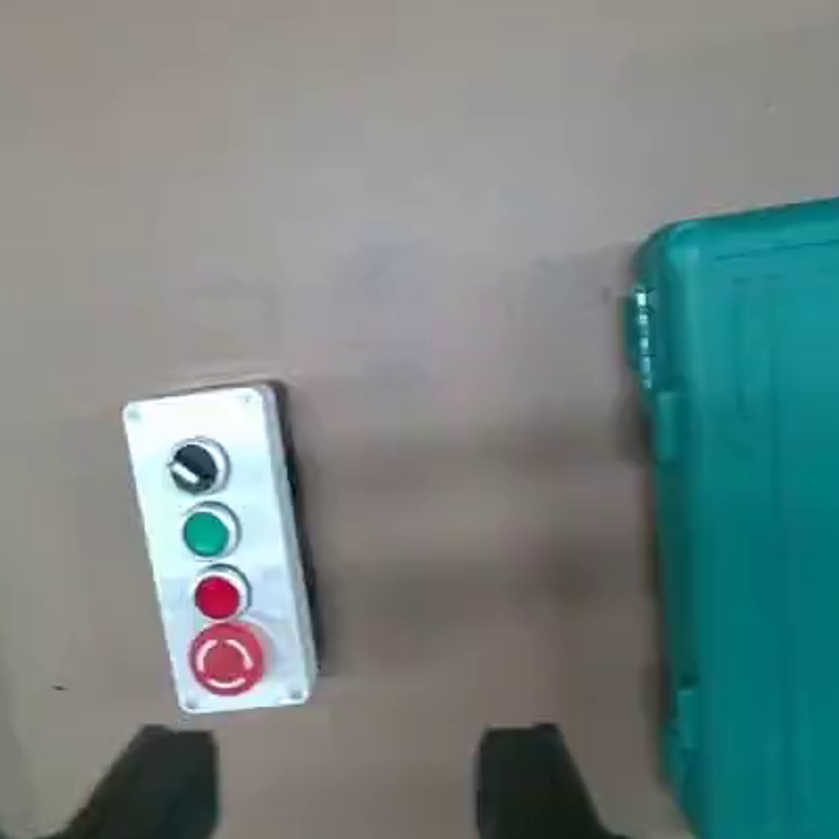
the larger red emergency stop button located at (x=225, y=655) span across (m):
0.038
